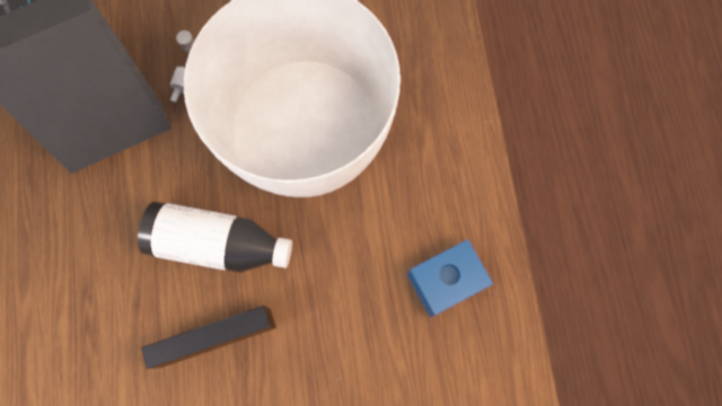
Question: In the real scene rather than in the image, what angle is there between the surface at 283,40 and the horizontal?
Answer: 78 deg

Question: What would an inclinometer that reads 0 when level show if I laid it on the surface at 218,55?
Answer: 84 deg

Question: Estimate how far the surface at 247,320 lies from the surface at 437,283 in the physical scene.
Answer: 7.7 inches

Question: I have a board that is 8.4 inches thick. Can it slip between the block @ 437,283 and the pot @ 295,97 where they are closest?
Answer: no

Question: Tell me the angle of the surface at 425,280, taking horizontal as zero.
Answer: 1 deg

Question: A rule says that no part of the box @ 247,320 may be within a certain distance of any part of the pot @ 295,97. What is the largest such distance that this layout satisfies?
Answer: 4.5 inches

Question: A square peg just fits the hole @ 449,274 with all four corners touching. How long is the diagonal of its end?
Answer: 0.9 inches

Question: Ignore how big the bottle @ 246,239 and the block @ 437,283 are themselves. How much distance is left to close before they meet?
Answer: 5.1 inches

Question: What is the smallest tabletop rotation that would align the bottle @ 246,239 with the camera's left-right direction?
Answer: 11 deg

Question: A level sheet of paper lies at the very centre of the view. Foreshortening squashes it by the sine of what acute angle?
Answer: 76 deg

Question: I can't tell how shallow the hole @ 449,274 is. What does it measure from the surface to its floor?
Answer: 0.5 inches

